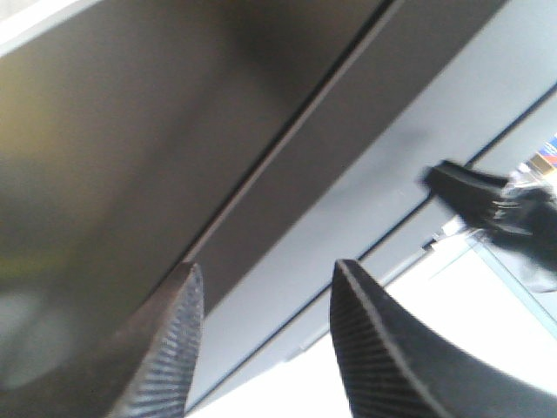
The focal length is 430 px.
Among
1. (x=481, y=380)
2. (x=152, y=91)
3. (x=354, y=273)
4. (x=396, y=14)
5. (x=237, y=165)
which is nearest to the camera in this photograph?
(x=481, y=380)

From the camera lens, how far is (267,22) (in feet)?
0.653

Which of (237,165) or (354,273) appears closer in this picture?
(354,273)

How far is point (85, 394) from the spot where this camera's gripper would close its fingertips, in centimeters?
6.6

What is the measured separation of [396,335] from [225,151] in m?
0.182

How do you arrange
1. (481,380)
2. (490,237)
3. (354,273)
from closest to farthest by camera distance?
(481,380), (354,273), (490,237)

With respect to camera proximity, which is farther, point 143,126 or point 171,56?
point 143,126

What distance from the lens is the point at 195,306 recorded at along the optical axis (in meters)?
0.108

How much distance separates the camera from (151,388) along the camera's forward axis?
68mm

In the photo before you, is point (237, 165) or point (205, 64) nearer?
point (205, 64)

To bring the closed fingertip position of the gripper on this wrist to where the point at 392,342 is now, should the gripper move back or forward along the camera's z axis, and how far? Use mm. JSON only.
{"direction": "back", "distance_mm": 42}

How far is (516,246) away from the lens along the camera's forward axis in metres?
0.383

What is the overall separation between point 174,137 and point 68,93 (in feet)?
0.188

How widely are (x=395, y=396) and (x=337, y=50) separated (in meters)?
0.172

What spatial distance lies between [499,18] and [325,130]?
9.8cm

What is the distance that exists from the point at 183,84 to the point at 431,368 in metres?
0.185

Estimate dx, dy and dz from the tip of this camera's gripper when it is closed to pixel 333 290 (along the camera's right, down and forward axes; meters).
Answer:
(0.017, -0.003, -0.003)

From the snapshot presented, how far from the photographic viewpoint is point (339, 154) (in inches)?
10.10

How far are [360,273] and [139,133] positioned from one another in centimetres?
17.1

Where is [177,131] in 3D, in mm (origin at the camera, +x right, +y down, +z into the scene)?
(-51, -33, 241)

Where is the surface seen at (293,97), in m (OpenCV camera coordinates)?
(0.013, -0.048, 0.225)

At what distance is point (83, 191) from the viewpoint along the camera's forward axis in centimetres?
26.9

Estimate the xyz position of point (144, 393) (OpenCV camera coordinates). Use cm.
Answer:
(-1.8, 3.0, 6.4)

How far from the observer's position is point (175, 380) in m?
0.088

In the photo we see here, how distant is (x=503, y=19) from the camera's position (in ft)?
0.696

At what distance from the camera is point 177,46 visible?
207mm

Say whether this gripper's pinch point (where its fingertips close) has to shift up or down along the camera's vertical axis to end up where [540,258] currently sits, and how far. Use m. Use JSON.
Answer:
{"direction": "down", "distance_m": 0.031}
